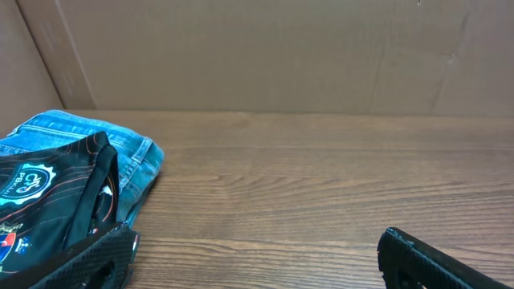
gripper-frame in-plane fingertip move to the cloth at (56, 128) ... left 26.0 cm, down 5.5 cm
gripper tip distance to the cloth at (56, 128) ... 35.7 cm
